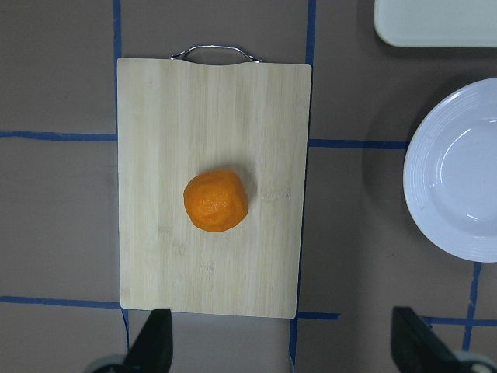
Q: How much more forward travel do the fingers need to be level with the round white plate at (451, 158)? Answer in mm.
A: 305 millimetres from the fingertips.
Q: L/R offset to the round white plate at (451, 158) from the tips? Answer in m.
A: My estimate is 0.239 metres to the right.
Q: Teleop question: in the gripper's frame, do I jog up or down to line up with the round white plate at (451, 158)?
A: Move the gripper up.
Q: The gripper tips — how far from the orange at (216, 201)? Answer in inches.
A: It's 9.9 inches.
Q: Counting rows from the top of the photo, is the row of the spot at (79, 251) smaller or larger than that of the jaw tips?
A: The row number is smaller for the spot at (79, 251).
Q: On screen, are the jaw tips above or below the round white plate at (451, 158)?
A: In the picture, the jaw tips are below the round white plate at (451, 158).
